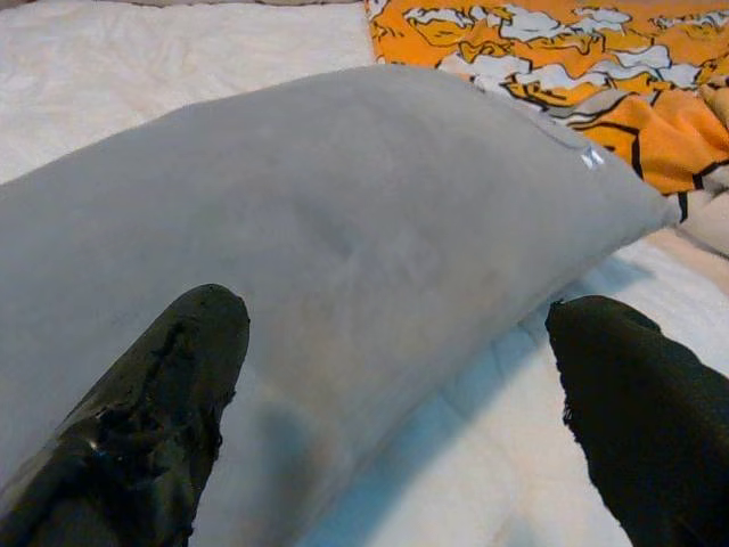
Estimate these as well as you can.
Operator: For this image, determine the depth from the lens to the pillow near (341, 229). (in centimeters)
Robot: It's about 18 centimeters away.
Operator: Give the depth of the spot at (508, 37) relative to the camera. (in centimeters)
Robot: About 76 centimeters from the camera.
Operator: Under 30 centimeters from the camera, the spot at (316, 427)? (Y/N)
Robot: Y
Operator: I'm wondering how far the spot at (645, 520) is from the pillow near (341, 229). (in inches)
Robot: Straight line: 5 inches.
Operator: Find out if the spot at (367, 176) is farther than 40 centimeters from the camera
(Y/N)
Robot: N
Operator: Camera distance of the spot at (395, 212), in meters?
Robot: Somewhere near 0.19 meters.
